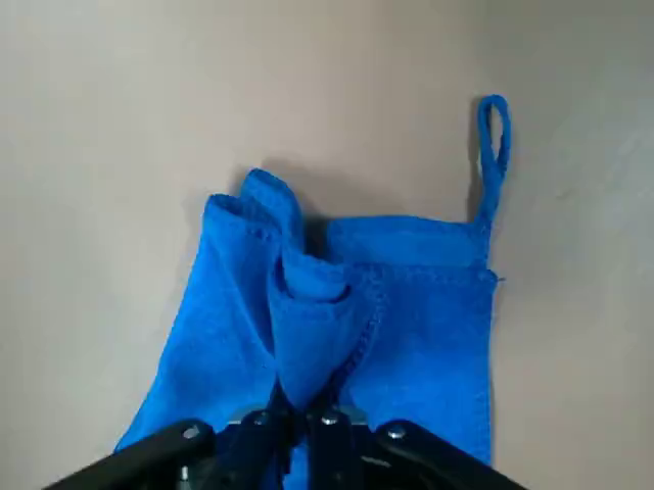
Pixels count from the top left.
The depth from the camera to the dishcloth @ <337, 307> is 4.9 in.
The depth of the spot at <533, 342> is 6.1 in.
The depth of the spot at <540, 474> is 6.5 in.
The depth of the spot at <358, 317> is 5.4 in.
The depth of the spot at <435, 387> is 6.0 in.
